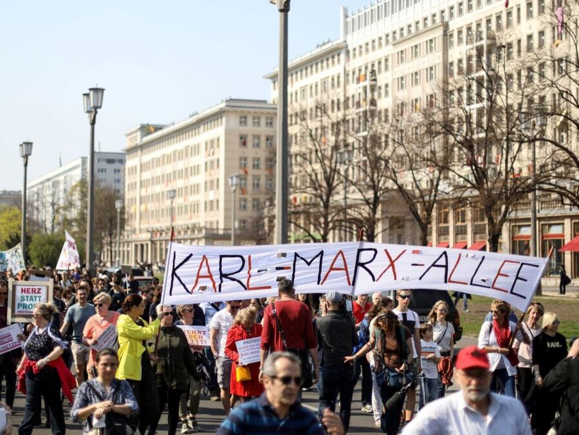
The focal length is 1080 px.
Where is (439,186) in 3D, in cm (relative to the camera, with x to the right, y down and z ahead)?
(1082, -223, 7779)

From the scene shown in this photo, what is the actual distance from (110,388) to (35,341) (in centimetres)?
344

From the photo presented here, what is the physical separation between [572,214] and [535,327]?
5605cm

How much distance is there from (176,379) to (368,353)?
7.86ft

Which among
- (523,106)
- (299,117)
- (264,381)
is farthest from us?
(299,117)

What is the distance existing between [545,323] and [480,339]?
0.88 m

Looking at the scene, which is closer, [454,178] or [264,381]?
[264,381]

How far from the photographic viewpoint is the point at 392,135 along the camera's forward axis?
2943 inches

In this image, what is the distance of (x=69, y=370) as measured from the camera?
1180 centimetres

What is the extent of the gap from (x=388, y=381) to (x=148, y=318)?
25.4 ft

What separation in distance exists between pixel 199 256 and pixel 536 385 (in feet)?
14.0

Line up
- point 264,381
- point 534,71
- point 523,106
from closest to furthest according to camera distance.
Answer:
point 264,381 → point 534,71 → point 523,106

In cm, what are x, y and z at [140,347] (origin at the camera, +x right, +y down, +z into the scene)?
(-163, 141, 1173)

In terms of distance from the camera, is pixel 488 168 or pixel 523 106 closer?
pixel 488 168

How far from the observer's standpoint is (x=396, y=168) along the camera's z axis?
230 ft

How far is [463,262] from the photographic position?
12.3 m

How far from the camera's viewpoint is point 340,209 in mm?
67975

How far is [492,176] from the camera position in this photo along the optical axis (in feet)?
179

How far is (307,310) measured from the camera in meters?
11.5

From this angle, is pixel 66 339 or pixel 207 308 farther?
pixel 207 308

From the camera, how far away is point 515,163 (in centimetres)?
7365

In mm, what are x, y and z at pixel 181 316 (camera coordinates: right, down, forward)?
(-1498, 1378, 14921)

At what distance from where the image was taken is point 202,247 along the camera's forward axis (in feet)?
40.8
